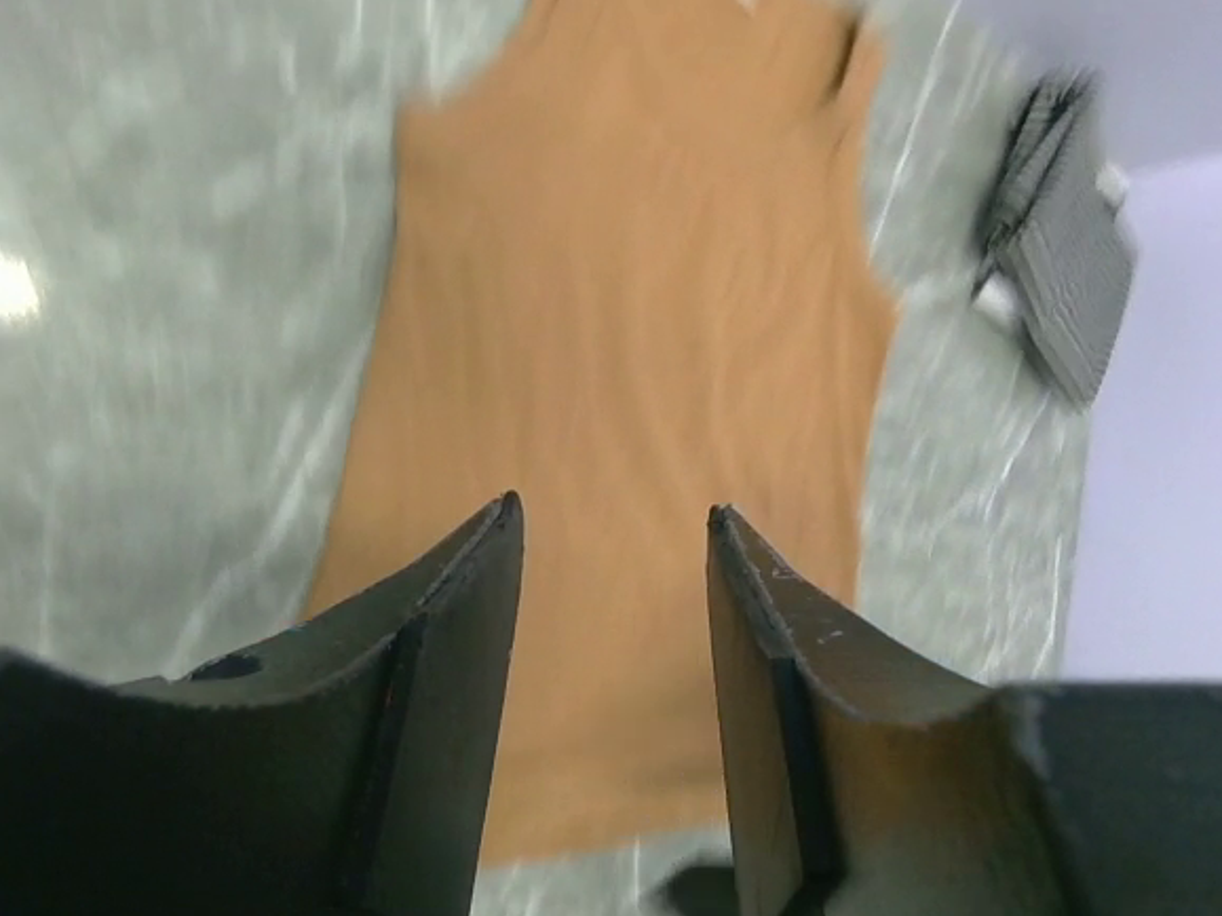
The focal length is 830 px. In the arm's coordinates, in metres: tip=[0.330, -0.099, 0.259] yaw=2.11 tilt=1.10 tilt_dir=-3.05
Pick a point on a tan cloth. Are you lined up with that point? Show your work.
Tan cloth: at (638, 321)
Where the gripper would land, going straight down: (255, 485)
Offset right in the image: about 0.191 m
Offset up in the image: about 0.088 m
Image right, in the arm's axes = (cos(yaw), sin(yaw)) = (cos(2.11), sin(2.11)) = (-0.513, 0.858)
Image up, in the arm's axes = (-sin(yaw), cos(yaw)) = (-0.858, -0.513)
Move = offset right * image right + offset up * image up = 0.191 * (-0.513, 0.858) + 0.088 * (-0.858, -0.513) = (-0.173, 0.119) m
Goal = tip + move = (0.330, -0.099) + (-0.173, 0.119) = (0.157, 0.020) m
Length of the move = sqrt((-0.173)^2 + 0.119^2) = 0.210 m
Lined up (within 0.02 m)? 0.210 >= 0.02, so no
